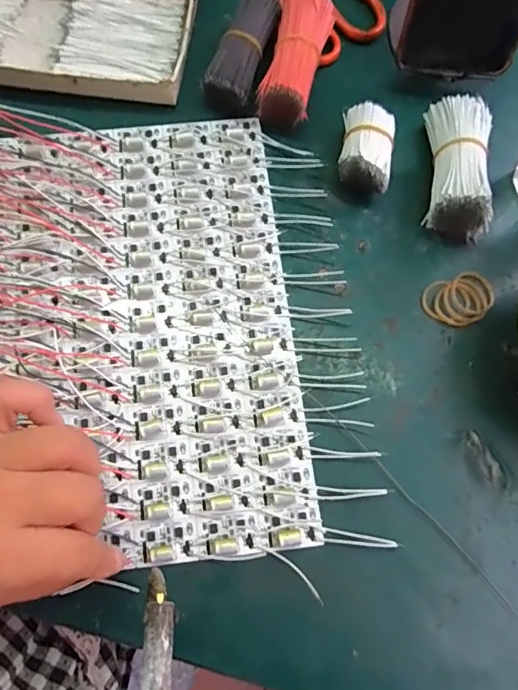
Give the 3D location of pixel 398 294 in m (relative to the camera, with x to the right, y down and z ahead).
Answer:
(0.089, -0.032, 0.313)

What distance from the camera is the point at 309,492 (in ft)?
0.887

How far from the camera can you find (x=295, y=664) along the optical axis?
24.3cm

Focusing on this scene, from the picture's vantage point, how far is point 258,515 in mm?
265

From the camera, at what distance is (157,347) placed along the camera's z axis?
0.291 metres

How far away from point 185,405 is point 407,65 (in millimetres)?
279

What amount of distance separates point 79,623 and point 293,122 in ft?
1.118

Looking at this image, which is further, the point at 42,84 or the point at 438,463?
the point at 42,84

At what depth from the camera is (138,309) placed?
296 mm

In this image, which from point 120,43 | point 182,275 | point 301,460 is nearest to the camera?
point 301,460

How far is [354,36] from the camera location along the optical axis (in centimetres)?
37.0

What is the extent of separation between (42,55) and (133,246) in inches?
6.68

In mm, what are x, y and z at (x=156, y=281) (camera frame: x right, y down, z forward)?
(-67, -40, 305)

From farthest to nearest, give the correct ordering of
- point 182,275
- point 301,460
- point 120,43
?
point 120,43
point 182,275
point 301,460

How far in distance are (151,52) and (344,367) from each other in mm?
265

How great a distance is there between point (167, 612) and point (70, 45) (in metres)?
0.376

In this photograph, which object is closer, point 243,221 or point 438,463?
point 438,463

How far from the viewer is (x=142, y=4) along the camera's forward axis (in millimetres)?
359

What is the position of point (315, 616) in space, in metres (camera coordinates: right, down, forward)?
(0.030, 0.145, 0.249)

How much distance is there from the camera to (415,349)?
0.989ft

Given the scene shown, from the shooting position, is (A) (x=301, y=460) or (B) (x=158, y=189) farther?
(B) (x=158, y=189)

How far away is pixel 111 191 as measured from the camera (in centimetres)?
32.2

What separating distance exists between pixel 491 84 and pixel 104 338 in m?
0.315
